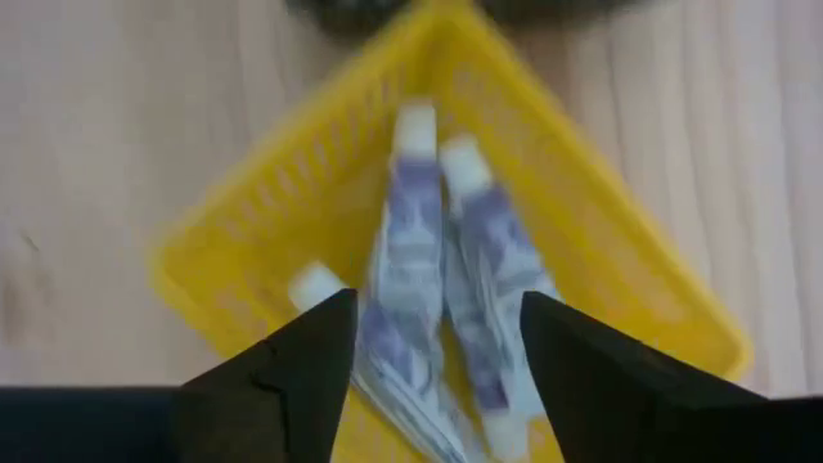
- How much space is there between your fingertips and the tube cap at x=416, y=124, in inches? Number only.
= 2.4
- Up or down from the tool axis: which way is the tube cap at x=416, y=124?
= up
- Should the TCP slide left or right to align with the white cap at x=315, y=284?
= left
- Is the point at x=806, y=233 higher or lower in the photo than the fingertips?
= higher
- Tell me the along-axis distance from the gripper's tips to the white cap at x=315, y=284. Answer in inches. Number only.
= 1.0
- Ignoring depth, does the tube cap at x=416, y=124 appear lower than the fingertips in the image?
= no
